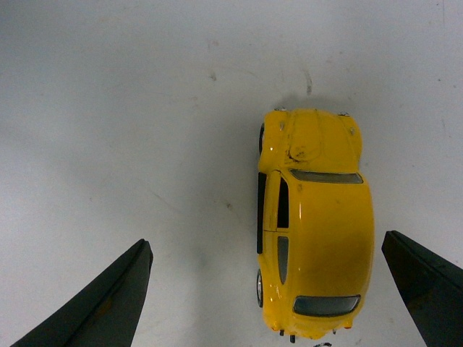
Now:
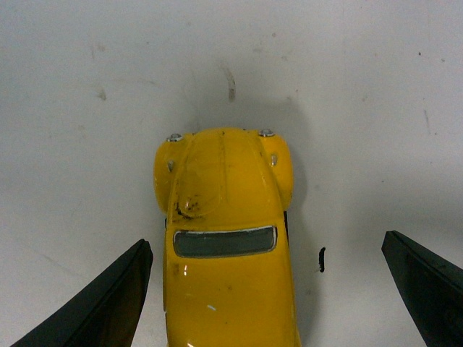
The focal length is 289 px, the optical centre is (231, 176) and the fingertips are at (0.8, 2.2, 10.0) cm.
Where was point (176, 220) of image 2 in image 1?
[288, 162]
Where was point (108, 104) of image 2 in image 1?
[217, 84]
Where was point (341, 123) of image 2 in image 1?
[384, 120]
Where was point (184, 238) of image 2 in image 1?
[297, 172]
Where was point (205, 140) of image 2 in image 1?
[305, 112]
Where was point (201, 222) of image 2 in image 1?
[306, 165]
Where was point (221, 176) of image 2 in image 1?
[320, 135]
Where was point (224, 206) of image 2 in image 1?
[322, 156]
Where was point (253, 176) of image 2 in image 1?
[341, 138]
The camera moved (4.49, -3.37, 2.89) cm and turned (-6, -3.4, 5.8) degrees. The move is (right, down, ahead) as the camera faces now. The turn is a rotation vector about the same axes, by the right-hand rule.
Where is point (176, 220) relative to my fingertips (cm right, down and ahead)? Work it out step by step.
In image 1: (288, 162)
Lens distortion: small
With the camera's turn undone = (288, 162) rotated by (6, 3.4, -5.8) degrees = (304, 124)
Parallax in x = 304 − 176 = 128 px
Pixels from centre = 304 − 231 = 73 px
Depth = (focal length × move right − pixels from centre × move ahead) / parallax = (289 × 4.49 − 73 × 2.89) / 128 = (1297.61 − 210.97) / 128 = 1086.64 / 128 = 8.5 cm
Right of the camera = (x − centre x) × depth / focal length = (176 − 231) × 8.5 / 289 = -1.6 cm
Down from the camera = (y − centre y) × depth / focal length = (220 − 176) × 8.5 / 289 = 1.3 cm
Offset = (right, down, depth) − fingertips = (-1.6, 1.3, 8.5) − (0.8, 2.2, 10.0) = (-2.4, -0.9, -1.5) cm
Between the fingers? maybe
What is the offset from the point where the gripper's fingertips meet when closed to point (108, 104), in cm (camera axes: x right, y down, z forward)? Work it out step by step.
In image 1: (217, 84)
Lens distortion: small
With the camera's turn undone = (217, 84) rotated by (6, 3.4, -5.8) degrees = (223, 51)
Parallax in x = 223 − 108 = 115 px
Pixels from centre = 223 − 231 = -8 px
Depth = (focal length × move right − pixels from centre × move ahead) / parallax = (289 × 4.49 − (-8) × 2.89) / 115 = (1297.61 − (-23.12)) / 115 = 1320.73 / 115 = 11.5 cm
Right of the camera = (x − centre x) × depth / focal length = (108 − 231) × 11.5 / 289 = -4.9 cm
Down from the camera = (y − centre y) × depth / focal length = (104 − 176) × 11.5 / 289 = -2.9 cm
Offset = (right, down, depth) − fingertips = (-4.9, -2.9, 11.5) − (0.8, 2.2, 10.0) = (-5.7, -5.1, 1.5) cm
Between the fingers? no
